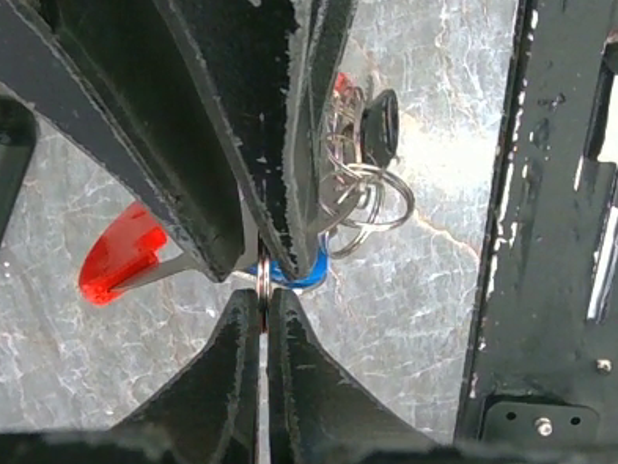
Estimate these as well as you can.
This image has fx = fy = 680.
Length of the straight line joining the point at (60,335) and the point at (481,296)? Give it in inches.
10.6 in
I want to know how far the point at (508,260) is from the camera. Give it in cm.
40.8 cm
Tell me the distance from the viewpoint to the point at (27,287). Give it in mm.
423 mm
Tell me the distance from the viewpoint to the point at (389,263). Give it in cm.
41.2 cm
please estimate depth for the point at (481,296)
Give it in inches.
16.6 in
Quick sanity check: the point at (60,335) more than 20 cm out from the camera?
Yes
